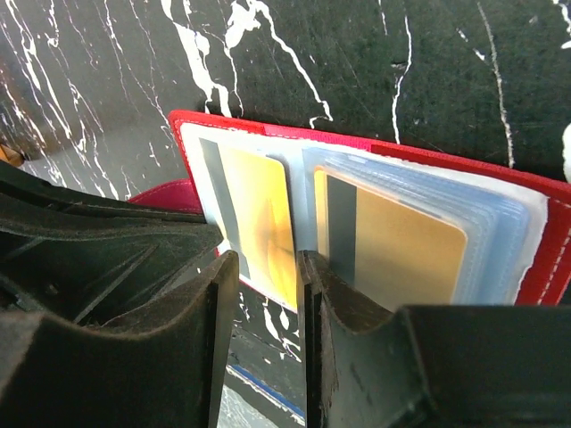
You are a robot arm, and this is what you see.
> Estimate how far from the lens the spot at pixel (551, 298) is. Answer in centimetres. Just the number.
8.9
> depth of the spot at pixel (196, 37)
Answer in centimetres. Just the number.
13.9
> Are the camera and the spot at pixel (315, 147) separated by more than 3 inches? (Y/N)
Y
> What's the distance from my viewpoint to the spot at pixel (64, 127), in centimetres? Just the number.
29.1
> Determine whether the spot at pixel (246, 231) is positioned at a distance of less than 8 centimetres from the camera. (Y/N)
N
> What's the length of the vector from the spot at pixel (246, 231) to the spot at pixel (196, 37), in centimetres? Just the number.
8.6
